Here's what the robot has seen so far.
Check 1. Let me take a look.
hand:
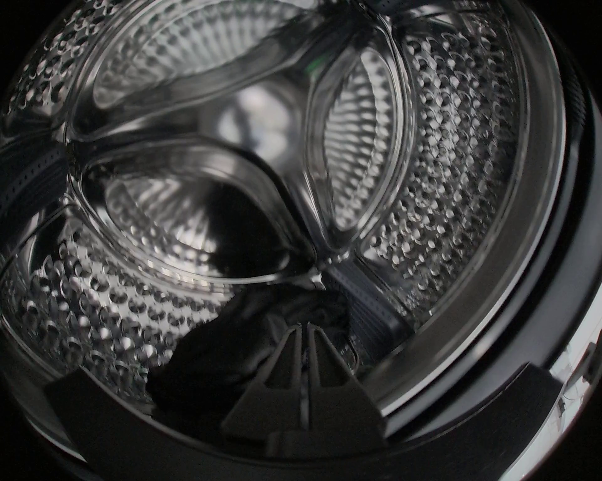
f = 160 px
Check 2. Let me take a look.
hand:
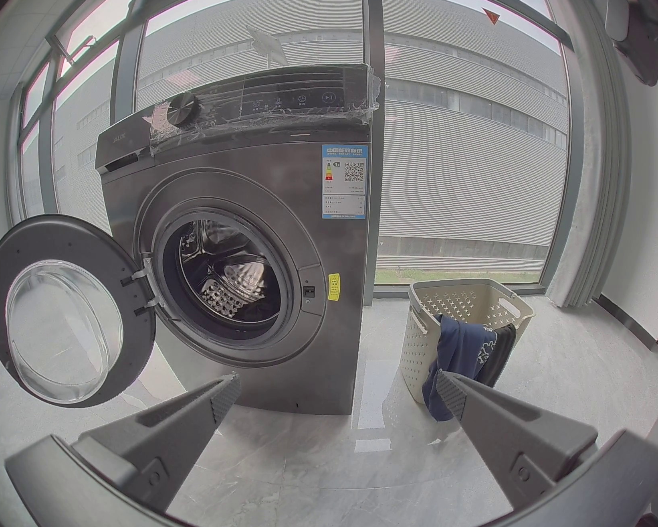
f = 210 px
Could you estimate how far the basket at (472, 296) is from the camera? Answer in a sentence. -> Judging by eye, the basket at (472, 296) is 26.8 inches from the camera.
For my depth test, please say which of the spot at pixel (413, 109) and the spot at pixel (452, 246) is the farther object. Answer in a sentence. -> From the camera's viewpoint, the farther of the spot at pixel (413, 109) and the spot at pixel (452, 246) is the spot at pixel (452, 246).
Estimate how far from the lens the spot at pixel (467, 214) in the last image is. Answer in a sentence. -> The distance from the camera to the spot at pixel (467, 214) in the last image is 41.8 inches.
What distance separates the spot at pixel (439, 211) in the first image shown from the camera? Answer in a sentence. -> Looking through the camera, the spot at pixel (439, 211) in the first image shown is about 7.3 inches away.
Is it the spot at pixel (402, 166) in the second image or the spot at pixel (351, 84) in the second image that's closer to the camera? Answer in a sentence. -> From the camera's viewpoint, the closer of the spot at pixel (402, 166) in the second image and the spot at pixel (351, 84) in the second image is the spot at pixel (351, 84) in the second image.
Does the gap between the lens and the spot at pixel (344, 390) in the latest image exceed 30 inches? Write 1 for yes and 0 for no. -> 0
